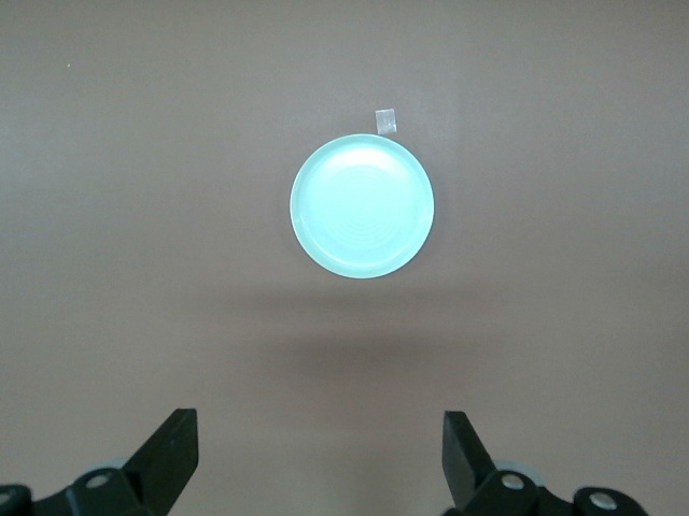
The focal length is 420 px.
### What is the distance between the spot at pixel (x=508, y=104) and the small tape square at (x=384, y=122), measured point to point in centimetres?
15.5

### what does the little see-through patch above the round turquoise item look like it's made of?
It looks like a thin piece of clear plastic film or tape.

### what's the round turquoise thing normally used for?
serving or eating food

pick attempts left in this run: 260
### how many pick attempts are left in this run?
260 pick attempts

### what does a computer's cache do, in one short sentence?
It keeps recently or often used data close by so it can be read faster.

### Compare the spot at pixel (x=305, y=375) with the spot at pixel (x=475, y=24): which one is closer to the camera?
spot at pixel (x=475, y=24)

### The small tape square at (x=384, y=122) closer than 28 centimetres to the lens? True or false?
False

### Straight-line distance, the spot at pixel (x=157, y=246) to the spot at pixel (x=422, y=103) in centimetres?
40.1

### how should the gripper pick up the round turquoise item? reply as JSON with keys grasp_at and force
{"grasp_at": "rim", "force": "gentle"}

